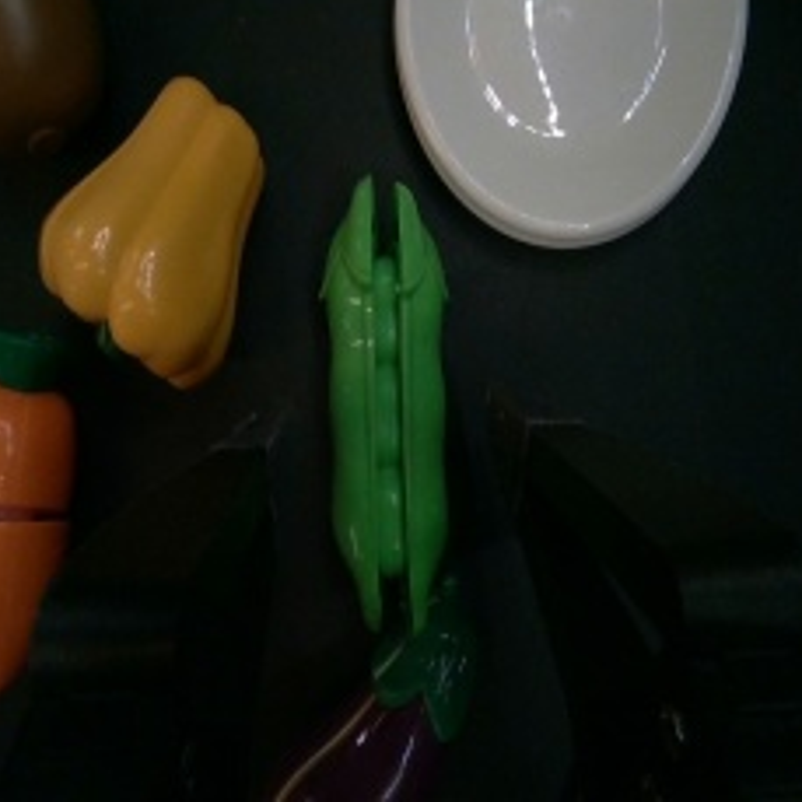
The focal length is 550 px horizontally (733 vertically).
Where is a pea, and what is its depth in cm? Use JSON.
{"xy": [383, 415], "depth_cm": 15.6}
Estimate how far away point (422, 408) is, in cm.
15.5
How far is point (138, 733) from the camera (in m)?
0.067
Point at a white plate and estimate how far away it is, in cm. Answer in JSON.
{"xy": [583, 64], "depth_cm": 17.8}
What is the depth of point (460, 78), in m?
0.177
